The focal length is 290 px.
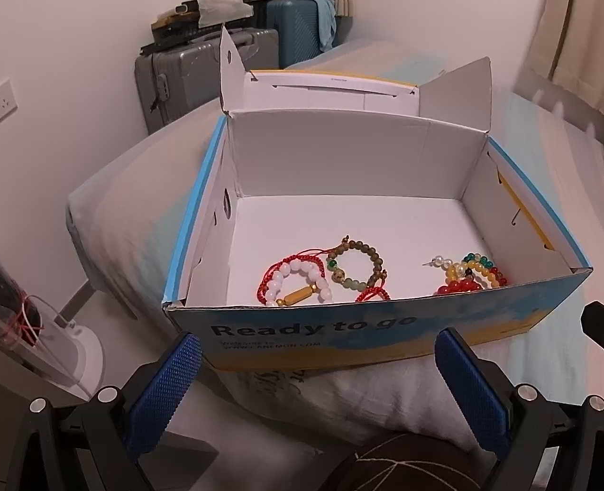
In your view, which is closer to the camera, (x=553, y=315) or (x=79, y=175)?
(x=553, y=315)

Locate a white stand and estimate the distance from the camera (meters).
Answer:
(77,350), 0.687 meters

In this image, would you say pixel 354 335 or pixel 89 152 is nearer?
pixel 354 335

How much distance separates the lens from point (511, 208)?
0.926 feet

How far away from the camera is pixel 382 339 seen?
192mm

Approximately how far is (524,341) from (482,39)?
1279 mm

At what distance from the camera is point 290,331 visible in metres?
0.167

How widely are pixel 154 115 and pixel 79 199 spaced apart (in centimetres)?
46.7

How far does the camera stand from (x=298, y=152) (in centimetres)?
33.4

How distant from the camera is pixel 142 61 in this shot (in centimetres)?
64.5

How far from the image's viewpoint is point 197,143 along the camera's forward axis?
17.92 inches

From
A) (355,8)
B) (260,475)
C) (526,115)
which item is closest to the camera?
(260,475)

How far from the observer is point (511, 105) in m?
0.812

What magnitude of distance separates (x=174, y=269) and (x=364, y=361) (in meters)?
0.168

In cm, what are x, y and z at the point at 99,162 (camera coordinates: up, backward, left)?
(26.8, -74.5, 65.1)

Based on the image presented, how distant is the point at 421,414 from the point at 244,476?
0.609 metres

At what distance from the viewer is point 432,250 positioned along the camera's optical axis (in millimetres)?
326

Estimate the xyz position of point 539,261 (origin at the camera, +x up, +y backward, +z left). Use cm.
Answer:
(-1.5, -23.8, -25.6)
